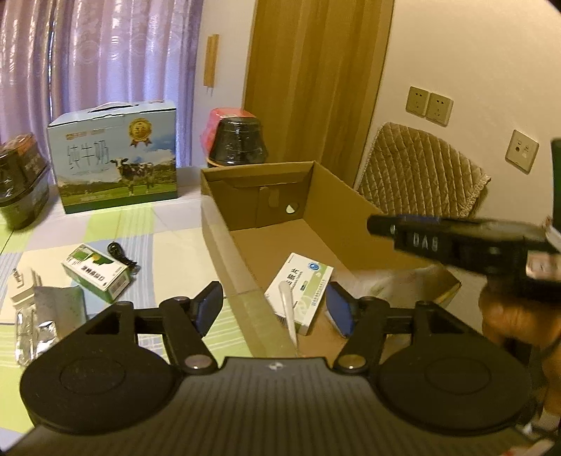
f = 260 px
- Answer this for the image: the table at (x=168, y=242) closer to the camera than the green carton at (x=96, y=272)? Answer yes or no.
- no
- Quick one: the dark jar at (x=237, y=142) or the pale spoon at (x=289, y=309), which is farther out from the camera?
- the dark jar
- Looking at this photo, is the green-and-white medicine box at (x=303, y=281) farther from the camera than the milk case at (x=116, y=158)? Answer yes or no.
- no
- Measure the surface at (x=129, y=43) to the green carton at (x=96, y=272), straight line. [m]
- about 1.261 meters
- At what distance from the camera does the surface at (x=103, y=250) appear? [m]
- about 0.384 meters
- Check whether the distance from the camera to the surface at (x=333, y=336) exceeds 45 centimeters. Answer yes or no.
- no
